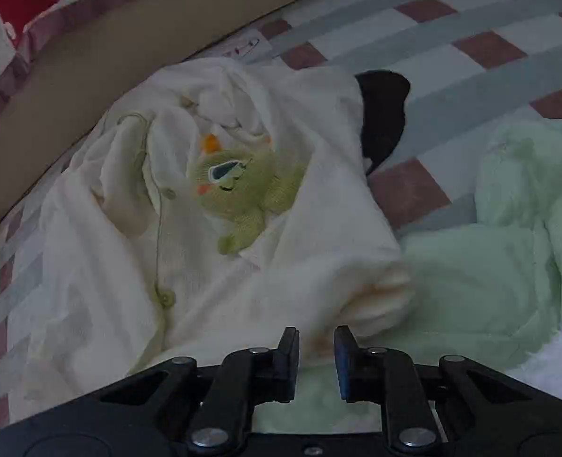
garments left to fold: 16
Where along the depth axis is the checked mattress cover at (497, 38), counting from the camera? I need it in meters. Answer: 0.305 m
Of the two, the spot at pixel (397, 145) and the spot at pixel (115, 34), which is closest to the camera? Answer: the spot at pixel (397, 145)
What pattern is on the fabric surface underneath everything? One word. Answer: checked
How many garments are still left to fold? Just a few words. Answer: 16 garments left
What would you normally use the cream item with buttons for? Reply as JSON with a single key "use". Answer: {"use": "worn as clothing on the upper body"}
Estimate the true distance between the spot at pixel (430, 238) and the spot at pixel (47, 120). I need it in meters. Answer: 0.652 m
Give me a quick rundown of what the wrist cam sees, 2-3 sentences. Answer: A cream button-up garment with a green cartoon character on it is lying on a patterned fabric surface. Pale green fabric is bunched up to the right of it, and a dark object pokes out behind it. The black gripper jaws are at the bottom of the frame, and the image is quite dim.
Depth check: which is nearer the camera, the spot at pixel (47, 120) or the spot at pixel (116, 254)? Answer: the spot at pixel (116, 254)
